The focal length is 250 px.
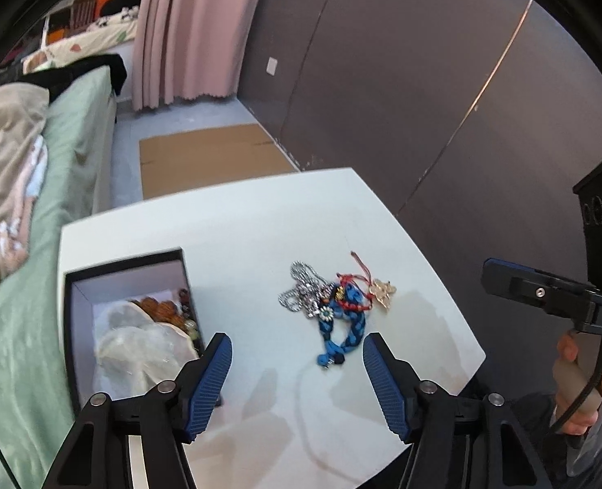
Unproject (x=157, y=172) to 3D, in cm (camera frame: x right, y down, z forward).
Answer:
(-60.4, -32.0, 91.5)

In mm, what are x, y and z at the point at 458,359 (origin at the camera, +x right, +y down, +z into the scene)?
(195, 134, 239)

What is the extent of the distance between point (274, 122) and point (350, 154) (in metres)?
0.582

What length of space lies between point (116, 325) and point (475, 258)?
729 mm

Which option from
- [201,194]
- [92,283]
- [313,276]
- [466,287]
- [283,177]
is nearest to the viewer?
[92,283]

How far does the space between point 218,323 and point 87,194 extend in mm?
459

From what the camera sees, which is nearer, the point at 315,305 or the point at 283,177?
the point at 315,305

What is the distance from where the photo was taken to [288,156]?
1.196m

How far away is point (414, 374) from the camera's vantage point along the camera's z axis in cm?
7.6

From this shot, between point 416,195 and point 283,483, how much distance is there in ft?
2.413

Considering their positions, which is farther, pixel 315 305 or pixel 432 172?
pixel 432 172

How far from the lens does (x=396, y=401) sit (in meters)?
0.068

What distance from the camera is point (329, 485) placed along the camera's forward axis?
0.435 feet

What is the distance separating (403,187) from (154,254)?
0.716 m

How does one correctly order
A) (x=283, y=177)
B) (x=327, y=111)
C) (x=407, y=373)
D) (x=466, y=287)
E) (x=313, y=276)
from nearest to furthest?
(x=407, y=373) → (x=313, y=276) → (x=283, y=177) → (x=466, y=287) → (x=327, y=111)

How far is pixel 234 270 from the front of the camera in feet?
0.793

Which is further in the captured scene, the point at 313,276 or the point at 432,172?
the point at 432,172

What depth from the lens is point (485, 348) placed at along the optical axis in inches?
21.19

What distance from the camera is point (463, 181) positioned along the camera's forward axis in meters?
0.538

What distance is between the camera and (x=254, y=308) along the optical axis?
0.223 meters

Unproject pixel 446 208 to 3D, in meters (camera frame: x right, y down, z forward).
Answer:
(0.397, -0.107, 0.602)

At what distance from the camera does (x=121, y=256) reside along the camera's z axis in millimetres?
211

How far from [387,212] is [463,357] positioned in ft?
0.767
